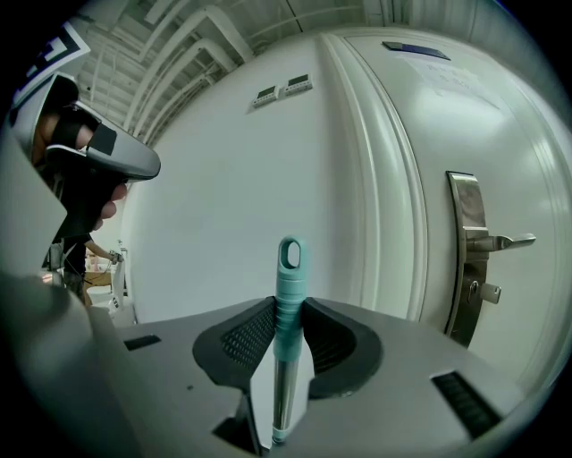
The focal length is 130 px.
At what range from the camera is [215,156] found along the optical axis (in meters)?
0.388

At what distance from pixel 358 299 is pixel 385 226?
0.115 meters

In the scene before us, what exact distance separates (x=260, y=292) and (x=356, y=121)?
1.223ft

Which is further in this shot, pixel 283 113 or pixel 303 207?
pixel 283 113

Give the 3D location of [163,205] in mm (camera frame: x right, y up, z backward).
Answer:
(-658, 128, -557)

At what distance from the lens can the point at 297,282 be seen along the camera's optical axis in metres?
0.098

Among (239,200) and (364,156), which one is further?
(239,200)

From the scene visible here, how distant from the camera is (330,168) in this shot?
22.8 cm

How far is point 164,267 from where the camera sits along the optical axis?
467 millimetres

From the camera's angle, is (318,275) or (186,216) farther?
(186,216)

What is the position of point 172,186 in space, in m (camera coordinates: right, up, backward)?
(-0.574, 0.214, -0.533)

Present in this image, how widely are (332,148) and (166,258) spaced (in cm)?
70.7

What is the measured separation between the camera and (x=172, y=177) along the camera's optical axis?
0.550 m

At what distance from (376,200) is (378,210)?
0.047ft

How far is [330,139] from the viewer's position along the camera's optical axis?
0.236 metres

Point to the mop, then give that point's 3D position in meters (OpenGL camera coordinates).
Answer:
(286, 279), at (-0.001, -0.038, -0.099)

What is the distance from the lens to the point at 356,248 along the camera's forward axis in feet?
0.635

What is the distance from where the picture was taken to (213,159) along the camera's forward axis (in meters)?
0.391
